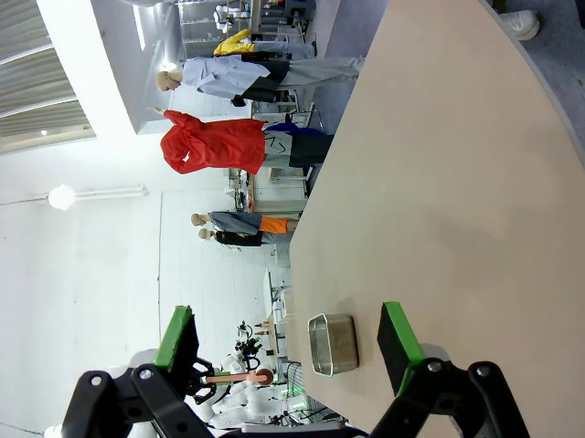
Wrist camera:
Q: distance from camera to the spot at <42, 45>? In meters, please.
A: 3.008 meters
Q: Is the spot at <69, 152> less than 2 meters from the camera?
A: no
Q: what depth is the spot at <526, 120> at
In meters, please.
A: 0.203 meters
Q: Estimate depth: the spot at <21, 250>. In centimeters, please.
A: 478.5 centimeters
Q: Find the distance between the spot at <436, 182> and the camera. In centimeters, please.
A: 33.9 centimeters
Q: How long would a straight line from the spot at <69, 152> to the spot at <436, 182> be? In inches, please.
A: 233.5 inches
